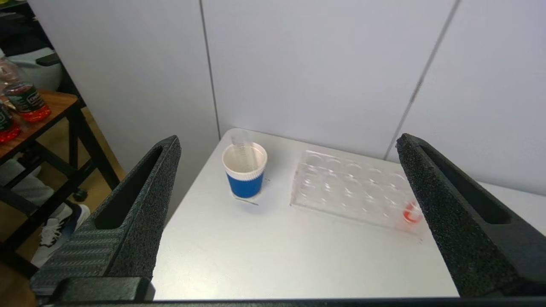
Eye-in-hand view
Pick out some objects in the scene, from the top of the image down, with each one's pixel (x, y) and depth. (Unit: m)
red mouthwash bottle: [25, 97], 0.670 m
small red-tinted vial: [30, 105], 0.685 m
blue and white cup: [245, 184], 0.496 m
clear plastic tray: [344, 188], 0.541 m

